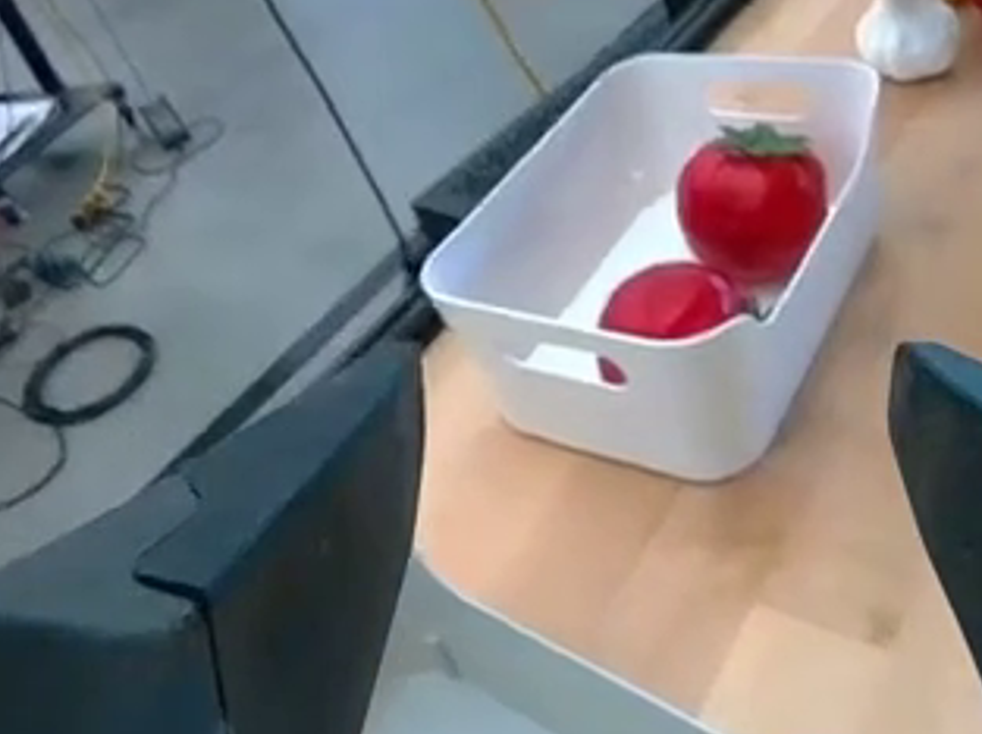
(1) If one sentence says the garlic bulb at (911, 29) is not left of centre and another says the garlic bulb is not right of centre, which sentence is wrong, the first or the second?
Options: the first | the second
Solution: the second
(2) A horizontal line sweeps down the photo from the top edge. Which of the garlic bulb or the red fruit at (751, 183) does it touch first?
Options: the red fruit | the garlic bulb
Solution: the garlic bulb
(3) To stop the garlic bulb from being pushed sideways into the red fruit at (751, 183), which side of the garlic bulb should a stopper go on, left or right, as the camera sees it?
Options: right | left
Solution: left
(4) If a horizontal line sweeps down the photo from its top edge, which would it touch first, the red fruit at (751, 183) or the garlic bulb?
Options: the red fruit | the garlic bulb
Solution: the garlic bulb
